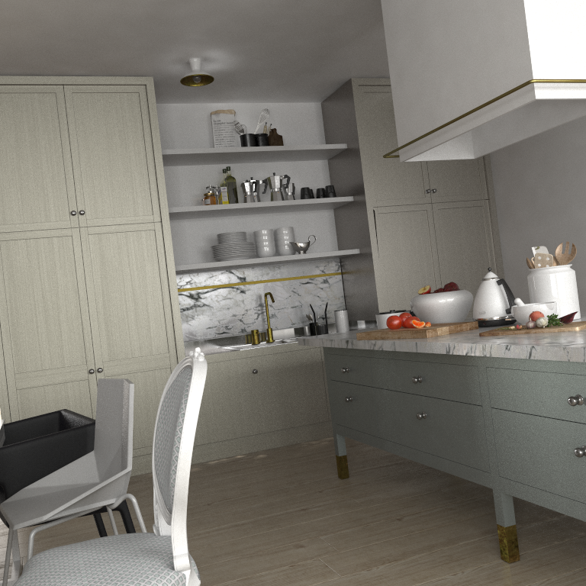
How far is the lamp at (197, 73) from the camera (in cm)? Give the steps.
Endpoints: (180, 79), (214, 79)
True size ≈ 19.4 cm
Size in the image = 214 - 180 = 34 px
Focal length ≈ 680 px
Depth = focal length · true size / size in the image = 680 · 19.4 / 34 = 388.0 cm
